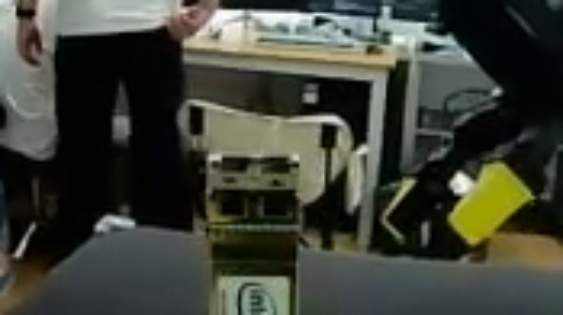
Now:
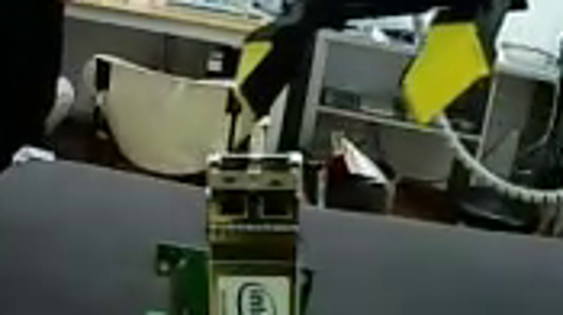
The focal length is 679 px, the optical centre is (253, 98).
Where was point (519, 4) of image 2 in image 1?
moved
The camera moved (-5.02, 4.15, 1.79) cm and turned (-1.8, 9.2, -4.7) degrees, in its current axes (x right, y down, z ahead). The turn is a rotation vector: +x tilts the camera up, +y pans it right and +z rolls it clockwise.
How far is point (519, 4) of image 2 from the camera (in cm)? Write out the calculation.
Match in image 1: it moved, so can't triangulate
Depth by eye ≈ 29.6 cm
